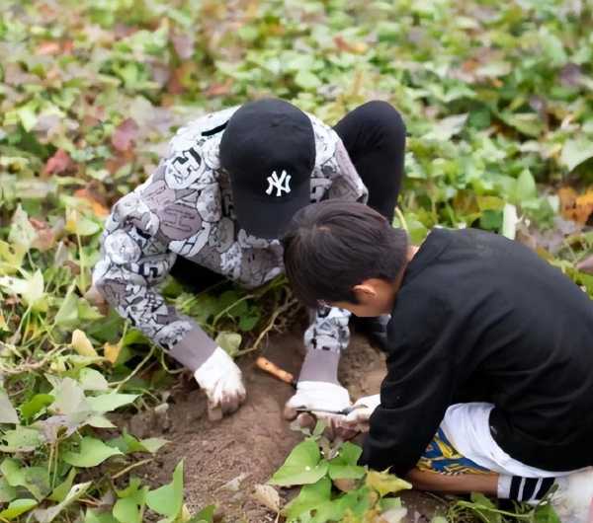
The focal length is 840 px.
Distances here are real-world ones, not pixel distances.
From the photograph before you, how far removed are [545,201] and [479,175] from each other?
7.2 inches

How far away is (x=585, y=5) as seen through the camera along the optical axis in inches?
115

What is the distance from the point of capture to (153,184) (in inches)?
64.6

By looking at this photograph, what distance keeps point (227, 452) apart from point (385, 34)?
1.84 m

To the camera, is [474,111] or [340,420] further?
[474,111]

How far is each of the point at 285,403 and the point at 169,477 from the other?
0.98ft

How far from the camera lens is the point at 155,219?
1.61 metres

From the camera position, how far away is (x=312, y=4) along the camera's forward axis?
3.15 metres

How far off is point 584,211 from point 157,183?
1.17 m

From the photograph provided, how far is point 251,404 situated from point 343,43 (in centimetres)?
152

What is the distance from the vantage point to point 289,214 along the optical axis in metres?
1.50

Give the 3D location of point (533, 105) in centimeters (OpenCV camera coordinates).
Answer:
(73, -49, 261)

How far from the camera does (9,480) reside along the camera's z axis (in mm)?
1451

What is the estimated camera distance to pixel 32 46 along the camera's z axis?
9.47 ft

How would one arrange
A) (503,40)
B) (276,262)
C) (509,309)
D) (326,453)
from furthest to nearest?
1. (503,40)
2. (276,262)
3. (326,453)
4. (509,309)

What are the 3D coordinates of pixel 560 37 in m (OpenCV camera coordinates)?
(0.88, -0.75, 2.81)

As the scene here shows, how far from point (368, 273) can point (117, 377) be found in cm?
76

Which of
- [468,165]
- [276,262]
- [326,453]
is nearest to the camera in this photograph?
[326,453]

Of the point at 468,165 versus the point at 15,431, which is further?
the point at 468,165

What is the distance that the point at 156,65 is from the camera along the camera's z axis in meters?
2.83

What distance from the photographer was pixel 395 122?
6.10ft

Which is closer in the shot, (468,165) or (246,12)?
(468,165)

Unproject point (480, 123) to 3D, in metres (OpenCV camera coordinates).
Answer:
(0.57, -0.43, 2.61)
